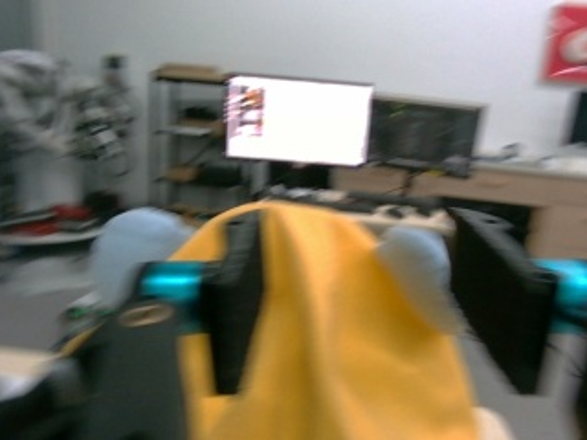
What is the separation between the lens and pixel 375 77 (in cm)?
282.6

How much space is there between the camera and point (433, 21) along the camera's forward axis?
266.7 cm

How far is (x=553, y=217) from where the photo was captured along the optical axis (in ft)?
7.662

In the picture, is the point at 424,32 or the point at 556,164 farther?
the point at 424,32

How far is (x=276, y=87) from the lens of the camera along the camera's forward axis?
1685mm

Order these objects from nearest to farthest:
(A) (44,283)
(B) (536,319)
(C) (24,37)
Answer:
(B) (536,319) < (A) (44,283) < (C) (24,37)

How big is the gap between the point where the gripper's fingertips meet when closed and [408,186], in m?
1.892

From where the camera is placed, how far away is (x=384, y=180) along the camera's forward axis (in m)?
2.475

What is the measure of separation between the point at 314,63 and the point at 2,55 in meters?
1.903

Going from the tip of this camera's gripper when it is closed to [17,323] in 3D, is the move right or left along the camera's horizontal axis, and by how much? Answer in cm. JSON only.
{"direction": "left", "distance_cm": 126.5}

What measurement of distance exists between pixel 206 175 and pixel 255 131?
141.6cm

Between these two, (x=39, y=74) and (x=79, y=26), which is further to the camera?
(x=79, y=26)

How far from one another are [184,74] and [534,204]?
2534mm

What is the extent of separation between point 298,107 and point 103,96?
201.1 cm

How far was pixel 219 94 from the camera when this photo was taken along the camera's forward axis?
3.181 meters

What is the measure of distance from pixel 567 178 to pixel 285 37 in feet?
6.867

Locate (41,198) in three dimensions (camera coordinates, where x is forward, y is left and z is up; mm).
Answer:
(2727, 1662, 139)

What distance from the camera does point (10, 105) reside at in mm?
2340

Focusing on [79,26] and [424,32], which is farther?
[79,26]

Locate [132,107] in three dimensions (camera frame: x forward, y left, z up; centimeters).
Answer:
(323.9, 126.8, 89.7)

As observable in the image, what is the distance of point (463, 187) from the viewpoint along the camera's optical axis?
2403 millimetres

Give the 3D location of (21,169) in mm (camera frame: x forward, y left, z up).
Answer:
(2696, 1772, 329)

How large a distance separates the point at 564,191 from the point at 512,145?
0.517 meters

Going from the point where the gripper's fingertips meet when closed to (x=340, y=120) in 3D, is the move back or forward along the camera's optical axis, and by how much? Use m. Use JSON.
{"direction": "forward", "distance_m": 1.602}

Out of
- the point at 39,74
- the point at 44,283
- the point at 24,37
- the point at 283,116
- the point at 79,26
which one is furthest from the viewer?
the point at 79,26

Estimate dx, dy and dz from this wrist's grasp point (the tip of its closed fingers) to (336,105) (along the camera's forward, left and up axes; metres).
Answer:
(1.588, -0.172, 0.497)

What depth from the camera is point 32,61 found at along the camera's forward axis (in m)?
2.508
